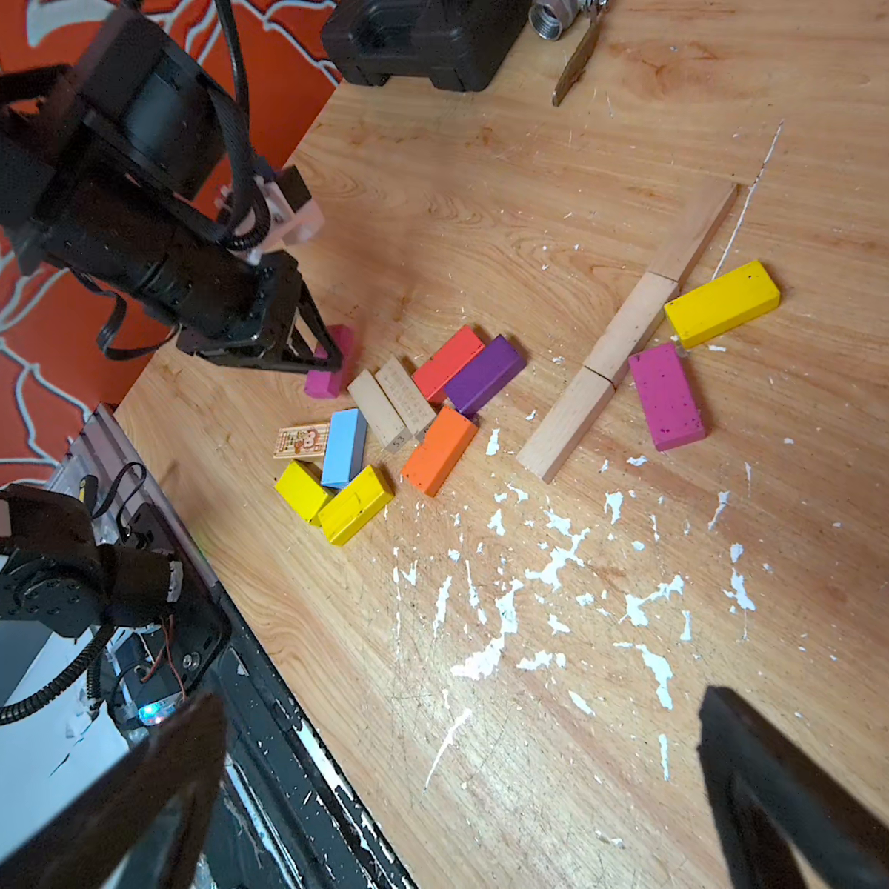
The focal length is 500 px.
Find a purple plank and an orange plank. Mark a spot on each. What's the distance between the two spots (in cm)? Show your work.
Purple plank: pixel (484, 375), depth: about 37.4 cm
Orange plank: pixel (439, 450), depth: about 37.0 cm
Gap across the image: about 6.1 cm
Depth gap = 37.4 - 37.0 = 0.4 cm
Straight-line distance = sqrt(gap across the image^2 + depth gap^2) = sqrt(6.1^2 + 0.4^2) = 6.1 cm
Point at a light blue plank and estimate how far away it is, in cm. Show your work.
Location: (343, 450)
Opposite edges: (340, 488), (349, 409)
Span in pixels = sqrt((349 - 340)^2 + (488 - 409)^2) = 80 px
Real span: about 6.3 cm
Depth = focal length * real span / span in pixels = 500 * 6.3 / 80 = 39.4 cm
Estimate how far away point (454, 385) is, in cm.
38.3
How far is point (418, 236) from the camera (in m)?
0.480
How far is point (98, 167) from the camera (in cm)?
26.0
